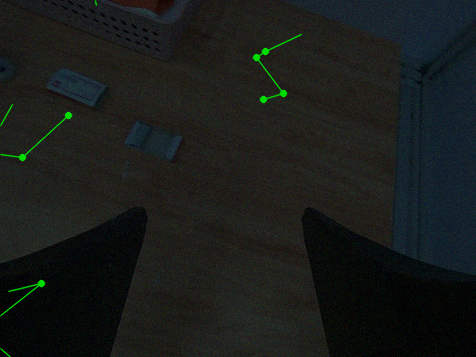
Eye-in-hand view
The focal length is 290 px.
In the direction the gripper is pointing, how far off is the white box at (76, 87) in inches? 10.3 inches
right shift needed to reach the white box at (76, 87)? No
